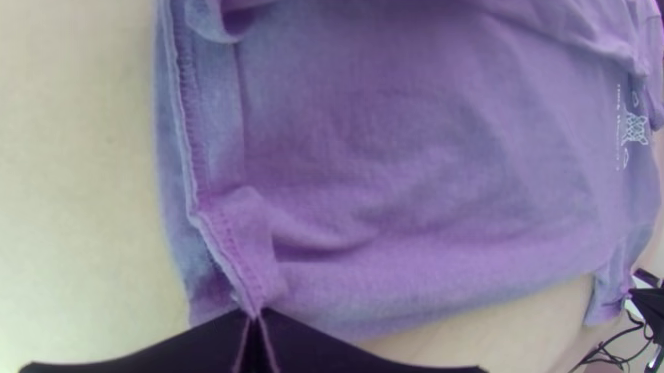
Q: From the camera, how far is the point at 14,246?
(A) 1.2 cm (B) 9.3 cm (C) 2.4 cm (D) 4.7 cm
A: B
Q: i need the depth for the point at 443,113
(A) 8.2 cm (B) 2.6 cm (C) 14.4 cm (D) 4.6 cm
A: C
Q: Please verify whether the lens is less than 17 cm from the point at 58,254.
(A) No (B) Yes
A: B
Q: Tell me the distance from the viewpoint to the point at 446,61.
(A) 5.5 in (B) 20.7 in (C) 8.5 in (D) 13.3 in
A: A
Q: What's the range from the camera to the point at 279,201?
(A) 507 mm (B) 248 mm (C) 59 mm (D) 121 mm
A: D
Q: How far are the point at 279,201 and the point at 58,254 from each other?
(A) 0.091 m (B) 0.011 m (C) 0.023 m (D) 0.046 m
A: A
